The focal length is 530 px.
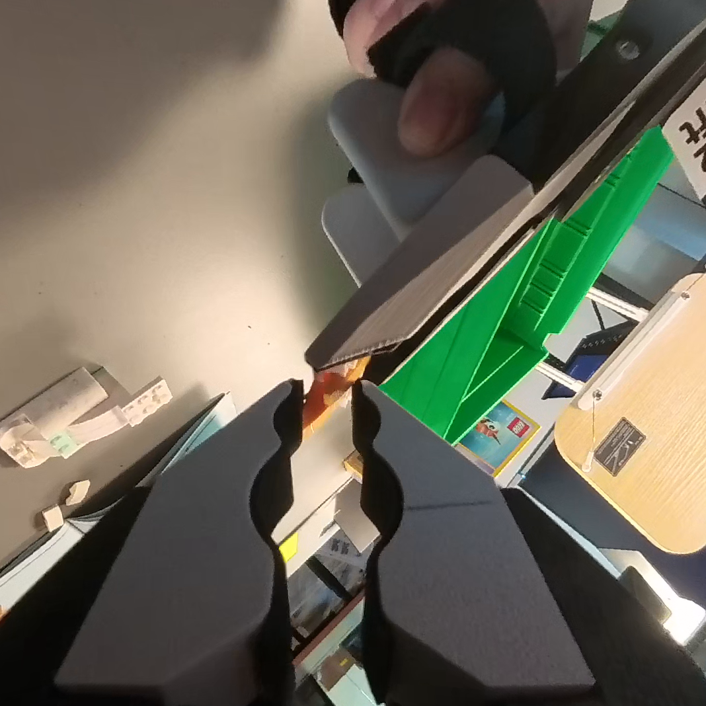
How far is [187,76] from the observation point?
20.8cm

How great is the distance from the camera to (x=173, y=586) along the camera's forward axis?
2.81 inches

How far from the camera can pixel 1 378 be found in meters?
0.210

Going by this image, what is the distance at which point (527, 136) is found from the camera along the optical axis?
0.133 meters

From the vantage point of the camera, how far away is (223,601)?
0.226 ft

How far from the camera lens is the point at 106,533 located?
0.081 meters

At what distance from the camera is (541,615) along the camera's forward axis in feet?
0.226

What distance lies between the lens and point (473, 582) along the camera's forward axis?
0.074 meters

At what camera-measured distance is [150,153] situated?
211 mm
